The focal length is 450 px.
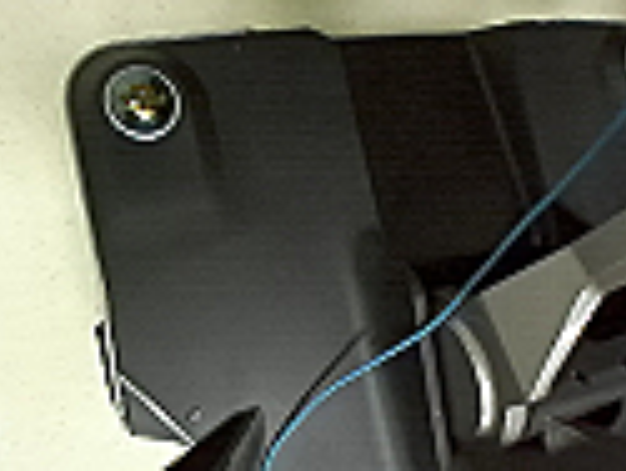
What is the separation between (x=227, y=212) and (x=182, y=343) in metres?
0.104

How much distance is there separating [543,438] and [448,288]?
0.117 m

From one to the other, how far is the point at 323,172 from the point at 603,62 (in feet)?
1.197

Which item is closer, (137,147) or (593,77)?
(137,147)

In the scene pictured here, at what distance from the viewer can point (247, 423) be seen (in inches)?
4.30

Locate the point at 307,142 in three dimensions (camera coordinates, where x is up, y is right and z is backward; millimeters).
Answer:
(77, -4, -379)

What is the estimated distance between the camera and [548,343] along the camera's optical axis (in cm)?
29.8

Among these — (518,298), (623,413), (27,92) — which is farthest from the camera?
(27,92)

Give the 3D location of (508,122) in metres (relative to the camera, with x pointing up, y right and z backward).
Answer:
(0.120, 0.208, -0.476)

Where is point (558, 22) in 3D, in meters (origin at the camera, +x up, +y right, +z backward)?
(0.233, 0.268, -0.485)

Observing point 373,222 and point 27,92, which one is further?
point 27,92

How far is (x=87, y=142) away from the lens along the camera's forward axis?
336 mm

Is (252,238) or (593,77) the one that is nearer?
(252,238)

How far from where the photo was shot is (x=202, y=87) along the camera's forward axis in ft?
1.193

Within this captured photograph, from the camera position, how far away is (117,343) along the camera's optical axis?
0.333 meters

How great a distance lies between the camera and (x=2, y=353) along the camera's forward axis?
1.905 ft

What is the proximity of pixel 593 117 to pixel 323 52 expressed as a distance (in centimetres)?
31.1

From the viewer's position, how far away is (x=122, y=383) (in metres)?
0.329

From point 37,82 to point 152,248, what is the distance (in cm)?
39.4

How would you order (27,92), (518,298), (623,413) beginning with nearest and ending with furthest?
(518,298), (623,413), (27,92)

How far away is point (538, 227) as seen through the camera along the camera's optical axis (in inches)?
17.99

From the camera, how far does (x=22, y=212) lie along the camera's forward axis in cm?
58.7

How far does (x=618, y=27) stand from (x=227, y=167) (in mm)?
473
